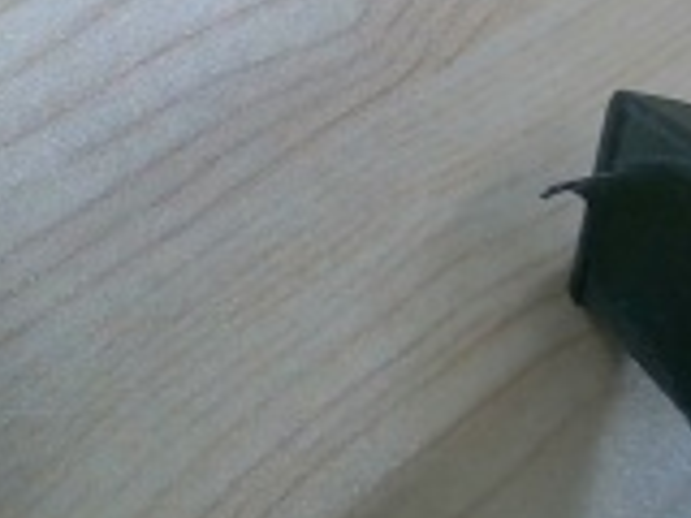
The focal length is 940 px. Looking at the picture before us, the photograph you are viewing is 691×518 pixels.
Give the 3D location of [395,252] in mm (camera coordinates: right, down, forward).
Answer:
(5, -1, 110)

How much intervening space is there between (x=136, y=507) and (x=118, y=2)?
0.061 metres

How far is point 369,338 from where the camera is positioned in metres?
0.106

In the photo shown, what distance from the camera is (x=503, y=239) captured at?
11.4 cm

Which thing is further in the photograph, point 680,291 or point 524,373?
point 524,373

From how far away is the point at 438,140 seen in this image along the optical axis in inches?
4.57

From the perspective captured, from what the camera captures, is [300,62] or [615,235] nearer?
[615,235]

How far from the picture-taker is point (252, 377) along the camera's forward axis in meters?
0.102

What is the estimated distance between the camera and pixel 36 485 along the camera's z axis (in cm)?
9.4

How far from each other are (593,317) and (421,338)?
1.9 cm

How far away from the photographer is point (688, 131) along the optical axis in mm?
89

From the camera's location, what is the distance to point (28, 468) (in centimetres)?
9.4

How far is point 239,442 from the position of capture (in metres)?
0.100

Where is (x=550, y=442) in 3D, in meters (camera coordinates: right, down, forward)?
(0.020, 0.019, 0.107)

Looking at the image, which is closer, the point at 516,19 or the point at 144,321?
the point at 144,321

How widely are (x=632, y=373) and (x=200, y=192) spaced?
0.166 ft

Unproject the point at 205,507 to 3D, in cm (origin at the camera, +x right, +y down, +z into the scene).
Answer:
(-1.5, 2.5, 9.7)

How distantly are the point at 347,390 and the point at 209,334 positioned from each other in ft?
0.052

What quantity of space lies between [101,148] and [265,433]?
3.7 cm

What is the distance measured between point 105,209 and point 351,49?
0.121 feet

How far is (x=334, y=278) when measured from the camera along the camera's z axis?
0.108 m
